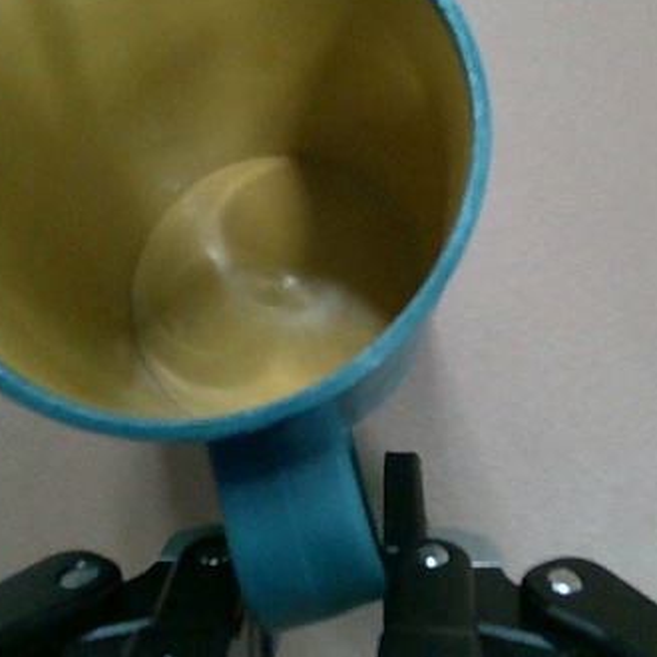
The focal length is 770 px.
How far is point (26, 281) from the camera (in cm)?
13.1
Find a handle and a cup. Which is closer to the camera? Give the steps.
Handle: pixel (289, 476), depth ≈ 10.6 cm
Cup: pixel (188, 132), depth ≈ 17.3 cm
Depths: 10.6 < 17.3
Answer: handle
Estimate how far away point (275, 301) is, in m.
0.192
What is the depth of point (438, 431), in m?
0.203
